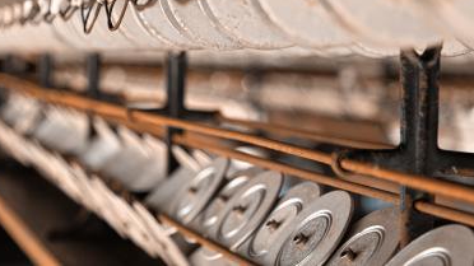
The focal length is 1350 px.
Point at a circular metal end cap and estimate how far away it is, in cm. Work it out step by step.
Pixel: (247, 209)
Edge pixels: (221, 242), (277, 172)
Apparent size = √((277 − 221)² + (242 − 172)²) = 90 px
Physical size ≈ 10.7 cm
Depth = focal length × physical size / apparent size = 1350 × 10.7 / 90 = 160.5 cm
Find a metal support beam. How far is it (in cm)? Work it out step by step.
Pixel: (175, 98)
Edge pixels: (170, 172), (179, 52)
Apparent size = √((179 − 170)² + (172 − 52)²) = 120 px
Physical size ≈ 17.8 cm
Depth = focal length × physical size / apparent size = 1350 × 17.8 / 120 = 200.2 cm
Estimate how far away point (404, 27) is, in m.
1.06
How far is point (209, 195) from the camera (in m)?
1.72
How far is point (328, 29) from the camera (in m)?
1.13
